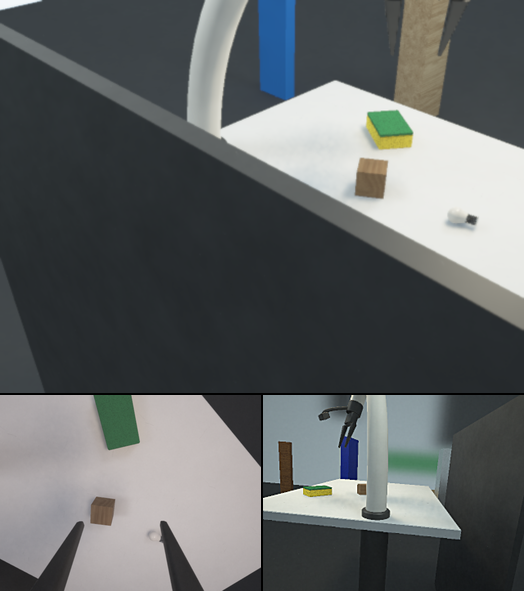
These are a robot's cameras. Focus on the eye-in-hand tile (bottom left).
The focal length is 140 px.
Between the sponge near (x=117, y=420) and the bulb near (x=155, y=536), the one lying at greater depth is the bulb.
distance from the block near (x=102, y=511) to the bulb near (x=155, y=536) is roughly 16.2 cm
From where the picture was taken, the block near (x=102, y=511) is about 31.5 cm away.
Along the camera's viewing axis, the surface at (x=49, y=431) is 30.2 cm out.
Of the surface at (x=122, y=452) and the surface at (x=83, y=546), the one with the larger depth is the surface at (x=83, y=546).
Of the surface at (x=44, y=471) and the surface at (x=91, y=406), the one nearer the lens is the surface at (x=91, y=406).
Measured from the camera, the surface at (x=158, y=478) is 33.7 cm away.
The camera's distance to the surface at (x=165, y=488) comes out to 34.6 cm.
